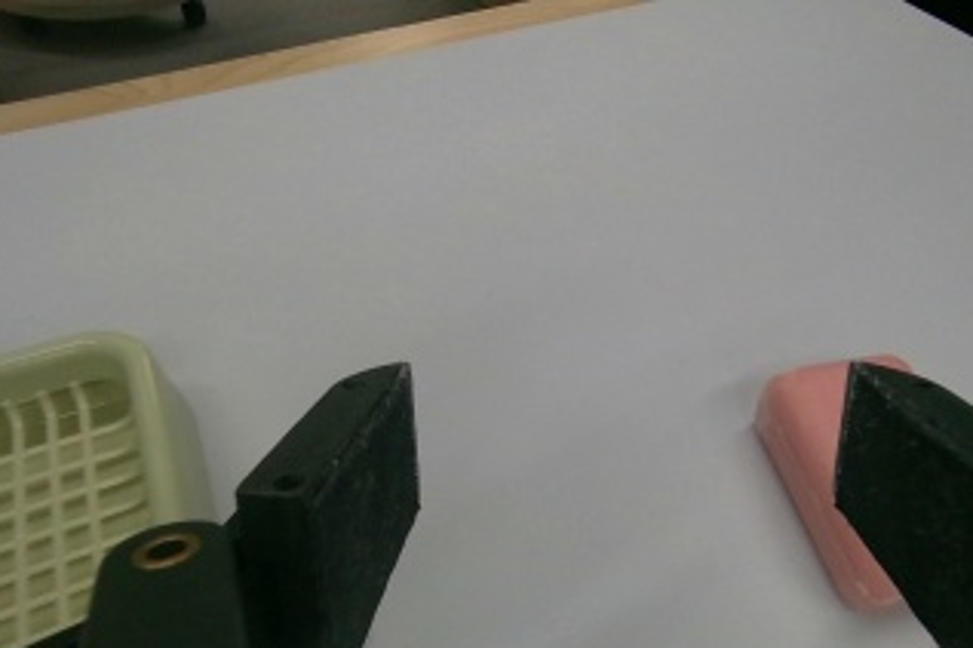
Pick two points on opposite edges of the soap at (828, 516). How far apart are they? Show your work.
Real size ≈ 7.3 cm
Opposite edges: (796, 368), (847, 599)
Size in the image = √((847 - 796)² + (599 - 368)²) = 237 px
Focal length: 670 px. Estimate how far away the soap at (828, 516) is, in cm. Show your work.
Distance from the camera = focal length × real size / size in the image = 670 × 7.3 / 237 = 20.6 cm
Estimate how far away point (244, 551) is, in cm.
6.8
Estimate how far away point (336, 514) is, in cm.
7.2
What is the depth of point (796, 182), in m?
0.34
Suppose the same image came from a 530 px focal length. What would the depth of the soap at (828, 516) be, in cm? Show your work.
Distance from the camera = focal length × real size / size in the image = 530 × 7.3 / 237 = 16.3 cm
